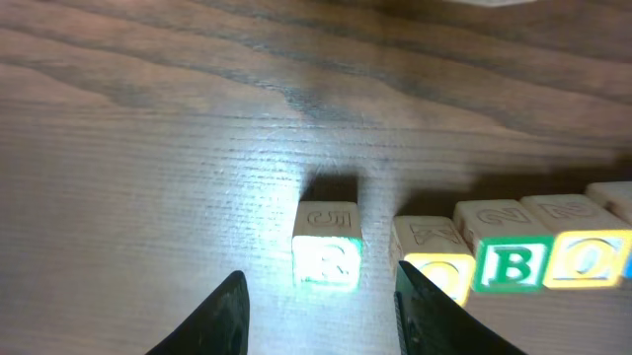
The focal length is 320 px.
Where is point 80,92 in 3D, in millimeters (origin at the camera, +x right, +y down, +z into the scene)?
(-106, -38, 145)

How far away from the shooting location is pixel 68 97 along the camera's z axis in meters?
0.146

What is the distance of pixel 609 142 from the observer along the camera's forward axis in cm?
14.1

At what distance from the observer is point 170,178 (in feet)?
0.528

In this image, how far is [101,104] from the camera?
0.481ft

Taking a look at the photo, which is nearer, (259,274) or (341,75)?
(341,75)

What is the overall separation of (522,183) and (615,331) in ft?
0.403

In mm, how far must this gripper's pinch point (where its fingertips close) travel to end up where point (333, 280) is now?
49

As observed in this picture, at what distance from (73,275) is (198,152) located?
0.121 meters

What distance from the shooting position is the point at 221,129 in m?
0.149

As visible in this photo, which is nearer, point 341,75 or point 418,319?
point 418,319

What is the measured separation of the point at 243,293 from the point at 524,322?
0.185m

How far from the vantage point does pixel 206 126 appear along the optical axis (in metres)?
0.148

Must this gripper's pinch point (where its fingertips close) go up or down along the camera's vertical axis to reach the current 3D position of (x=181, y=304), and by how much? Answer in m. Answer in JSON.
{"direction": "down", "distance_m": 0.045}

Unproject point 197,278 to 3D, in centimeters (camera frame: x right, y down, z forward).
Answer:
(-6.7, 6.0, 18.7)

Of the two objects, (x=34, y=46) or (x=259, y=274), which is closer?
(x=34, y=46)

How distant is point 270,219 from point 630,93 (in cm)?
16.9

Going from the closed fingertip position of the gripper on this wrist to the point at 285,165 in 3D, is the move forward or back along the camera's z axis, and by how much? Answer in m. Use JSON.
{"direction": "forward", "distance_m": 0.060}

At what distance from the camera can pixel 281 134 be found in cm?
14.8

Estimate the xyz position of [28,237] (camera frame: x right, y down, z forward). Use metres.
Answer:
(-0.163, 0.035, 0.181)

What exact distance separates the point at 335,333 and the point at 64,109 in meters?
0.192

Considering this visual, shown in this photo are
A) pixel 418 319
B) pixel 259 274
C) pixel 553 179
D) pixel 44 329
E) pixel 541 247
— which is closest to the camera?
pixel 418 319

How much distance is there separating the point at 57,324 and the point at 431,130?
0.262 metres

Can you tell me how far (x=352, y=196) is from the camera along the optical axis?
16.0cm

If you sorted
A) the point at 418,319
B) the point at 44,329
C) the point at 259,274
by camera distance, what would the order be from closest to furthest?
the point at 418,319 → the point at 259,274 → the point at 44,329

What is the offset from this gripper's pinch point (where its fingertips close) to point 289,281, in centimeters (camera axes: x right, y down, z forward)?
(-1.3, 2.6, 9.0)

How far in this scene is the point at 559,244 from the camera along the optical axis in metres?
0.130
